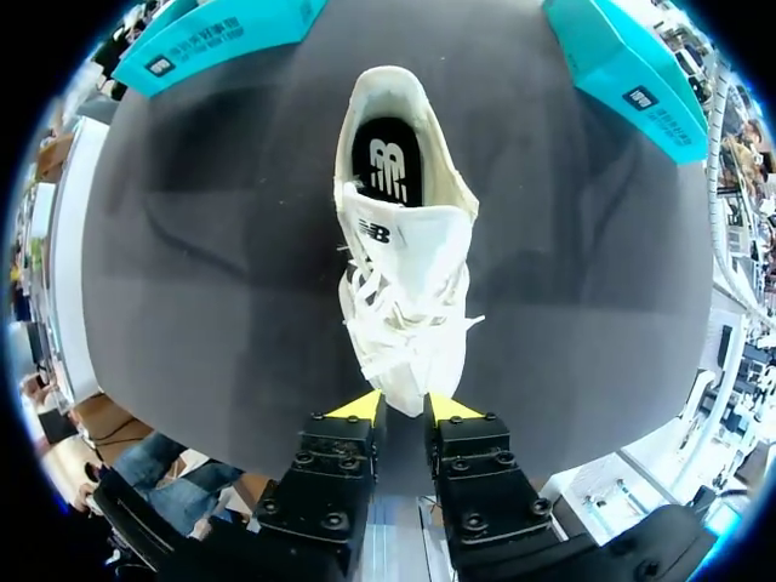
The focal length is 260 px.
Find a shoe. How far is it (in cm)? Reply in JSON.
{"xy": [394, 320], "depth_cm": 16.2}
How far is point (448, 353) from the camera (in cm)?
17.7
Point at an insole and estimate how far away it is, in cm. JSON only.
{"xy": [386, 148], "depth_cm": 18.7}
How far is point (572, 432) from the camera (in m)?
0.299
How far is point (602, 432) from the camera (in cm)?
30.8
